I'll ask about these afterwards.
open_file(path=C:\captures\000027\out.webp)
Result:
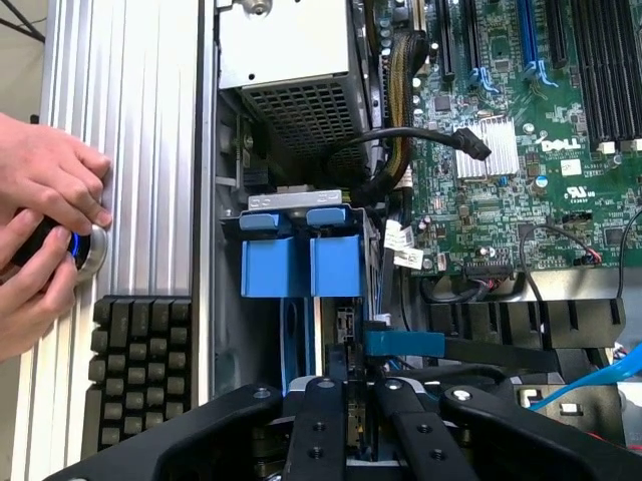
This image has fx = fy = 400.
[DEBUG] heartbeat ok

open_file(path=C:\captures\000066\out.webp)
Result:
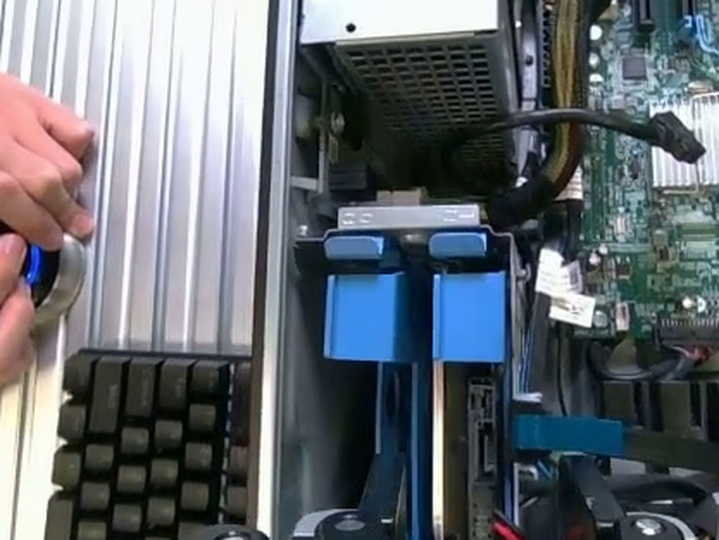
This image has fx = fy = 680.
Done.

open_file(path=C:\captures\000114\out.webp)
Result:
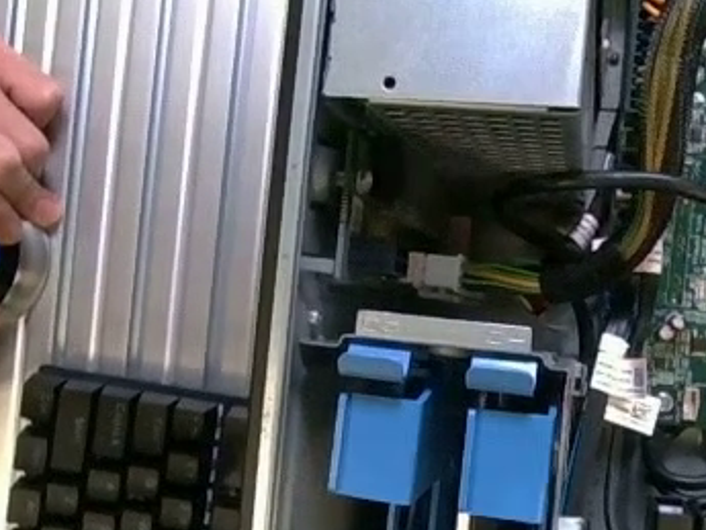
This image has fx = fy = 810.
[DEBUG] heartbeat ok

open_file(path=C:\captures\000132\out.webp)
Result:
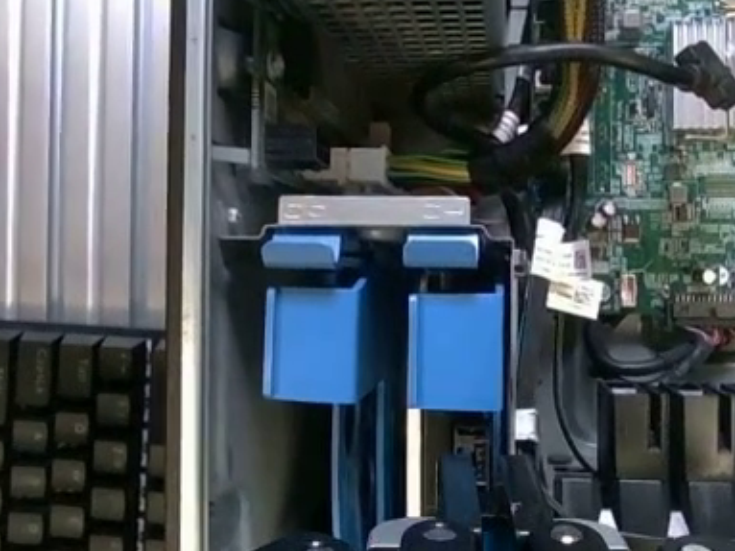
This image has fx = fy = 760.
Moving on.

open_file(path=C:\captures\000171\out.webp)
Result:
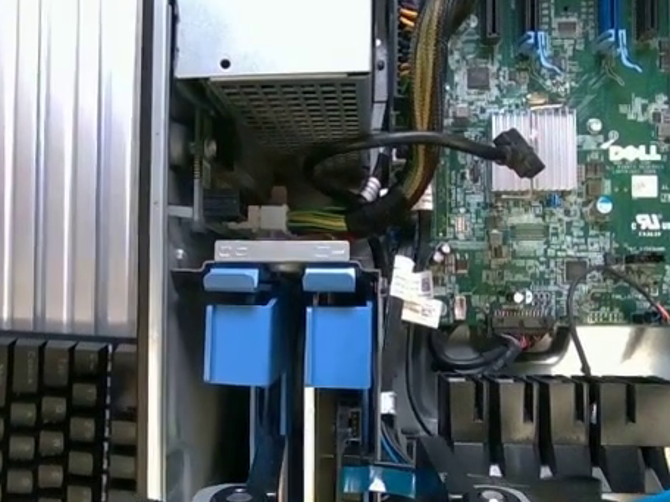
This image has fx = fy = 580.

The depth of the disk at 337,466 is one hundred eighty-five millimetres.
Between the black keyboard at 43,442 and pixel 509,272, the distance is two hundred seventy-three millimetres.
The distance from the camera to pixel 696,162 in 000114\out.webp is three hundred nine millimetres.
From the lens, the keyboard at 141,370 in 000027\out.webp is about three hundred fourteen millimetres away.
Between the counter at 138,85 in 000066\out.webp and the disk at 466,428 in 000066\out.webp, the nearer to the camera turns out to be the disk.
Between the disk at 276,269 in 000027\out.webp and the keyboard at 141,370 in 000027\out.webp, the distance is two hundred six millimetres.
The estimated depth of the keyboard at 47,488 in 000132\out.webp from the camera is three hundred twenty-two millimetres.
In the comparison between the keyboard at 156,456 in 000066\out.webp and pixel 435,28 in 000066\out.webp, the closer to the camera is pixel 435,28 in 000066\out.webp.
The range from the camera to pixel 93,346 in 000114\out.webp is four hundred three millimetres.
